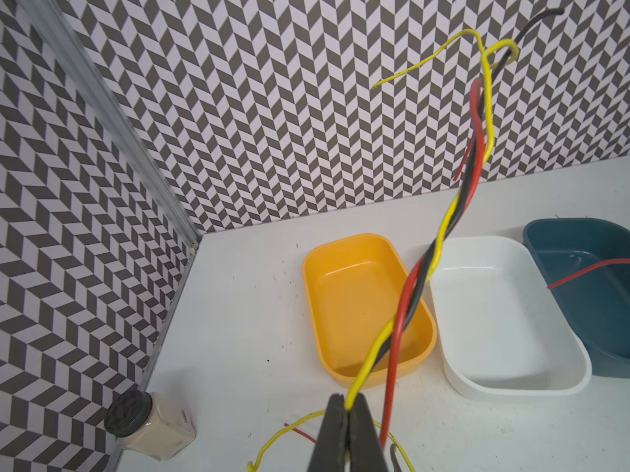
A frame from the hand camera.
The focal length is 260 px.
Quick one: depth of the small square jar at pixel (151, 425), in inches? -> 12.0 in
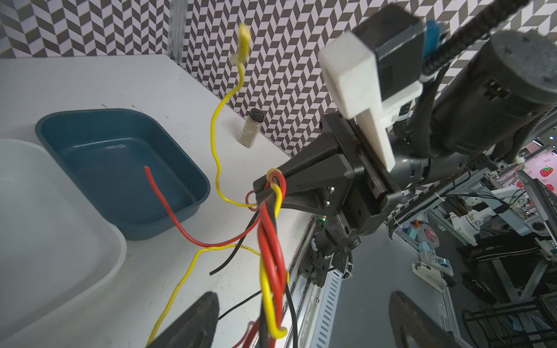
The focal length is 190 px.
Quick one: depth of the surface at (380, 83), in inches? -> 4.1 in
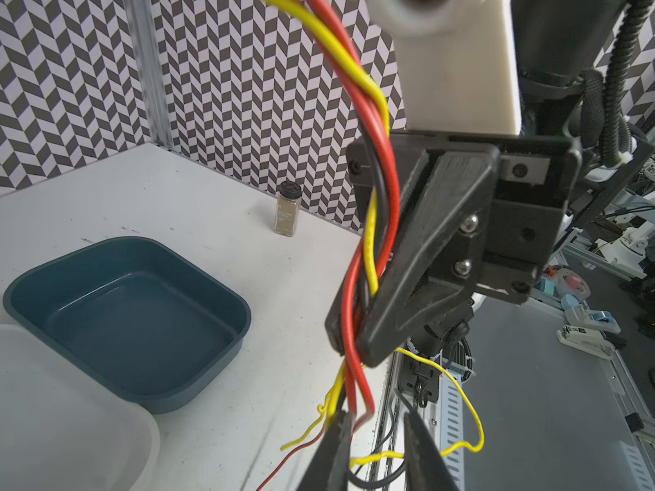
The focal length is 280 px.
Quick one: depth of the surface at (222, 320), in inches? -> 19.1 in
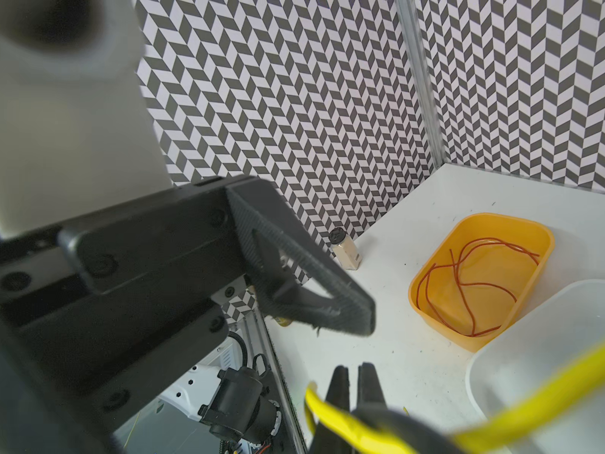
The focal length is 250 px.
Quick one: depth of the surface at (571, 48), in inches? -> 14.7 in
